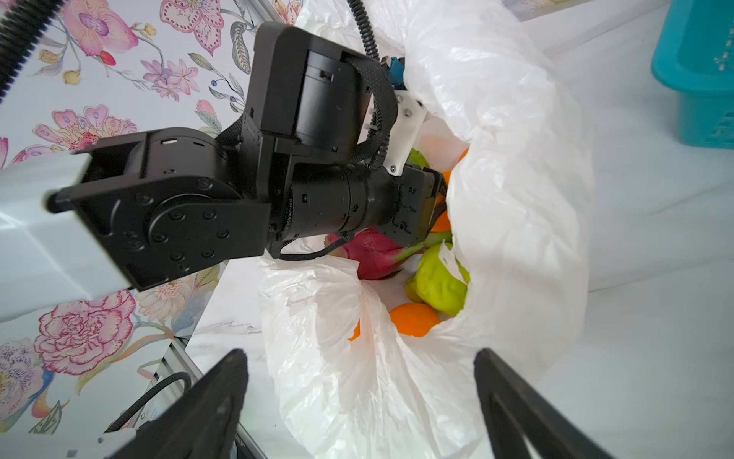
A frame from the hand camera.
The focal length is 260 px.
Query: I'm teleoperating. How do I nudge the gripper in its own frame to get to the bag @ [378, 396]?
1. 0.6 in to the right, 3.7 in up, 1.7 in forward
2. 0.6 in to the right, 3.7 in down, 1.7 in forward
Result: 2. 0.6 in to the right, 3.7 in down, 1.7 in forward
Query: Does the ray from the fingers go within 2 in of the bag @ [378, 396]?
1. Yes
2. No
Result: 2. No
